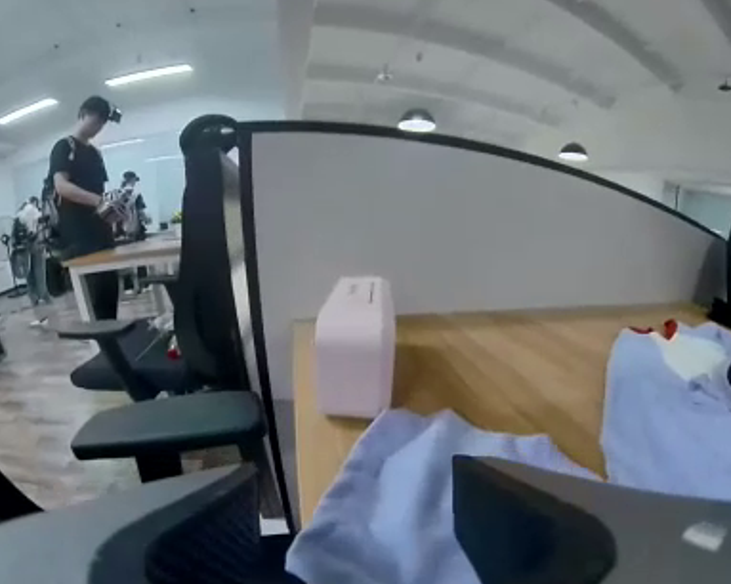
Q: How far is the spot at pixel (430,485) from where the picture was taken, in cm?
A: 13 centimetres
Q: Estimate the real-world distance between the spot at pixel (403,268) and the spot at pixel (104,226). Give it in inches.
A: 78 inches
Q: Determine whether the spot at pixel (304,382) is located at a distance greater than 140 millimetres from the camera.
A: Yes
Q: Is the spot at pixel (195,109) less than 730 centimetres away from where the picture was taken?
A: Yes
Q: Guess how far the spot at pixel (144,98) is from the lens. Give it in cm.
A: 350 centimetres
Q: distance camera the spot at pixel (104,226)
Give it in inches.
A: 55 inches
